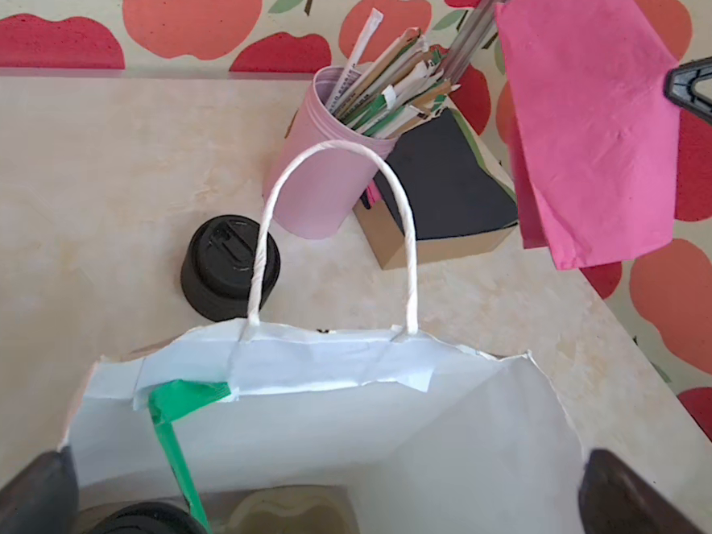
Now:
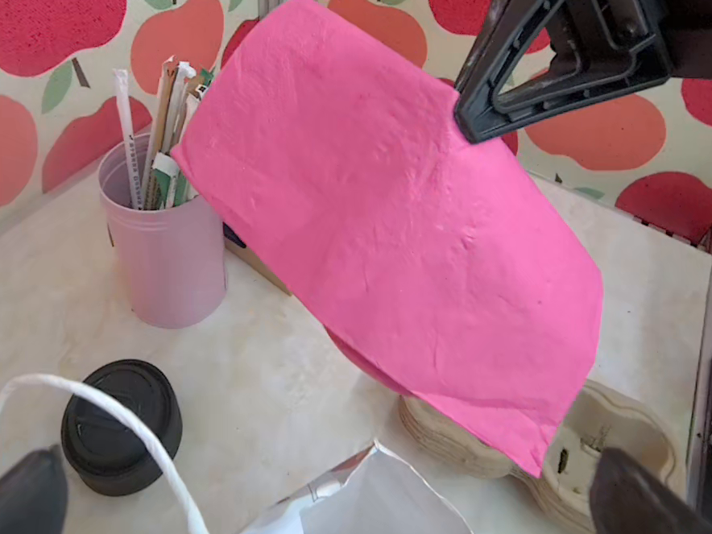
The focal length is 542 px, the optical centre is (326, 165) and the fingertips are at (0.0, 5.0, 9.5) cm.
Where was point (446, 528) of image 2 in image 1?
[551, 447]
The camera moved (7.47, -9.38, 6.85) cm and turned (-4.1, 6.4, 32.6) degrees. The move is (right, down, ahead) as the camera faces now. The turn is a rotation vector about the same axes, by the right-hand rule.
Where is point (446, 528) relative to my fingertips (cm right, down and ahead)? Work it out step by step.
Match in image 1: (551, 447)
Lens distortion: small
With the camera's turn undone = (551, 447) rotated by (4.1, -6.4, -32.6) degrees = (577, 253)
Disparity in y = 253 - 528 = -275 px
Pixels from centre = 253 - 165 = 88 px
Depth = (focal length * move down - pixels from centre * move ahead) / disparity = (542 * (-9.38) - 88 * 6.85) / (-275) = (-5083.96 - 602.8) / (-275) = -5686.76 / (-275) = 20.7 cm
Right of the camera: about 4.6 cm
Down from the camera: about 13.0 cm
From the fingertips = (right, down, depth) - fingertips = (4.6, 13.0, 20.7) - (0.0, 5.0, 9.5) = (4.6, 8.0, 11.2) cm
Between the fingers? no
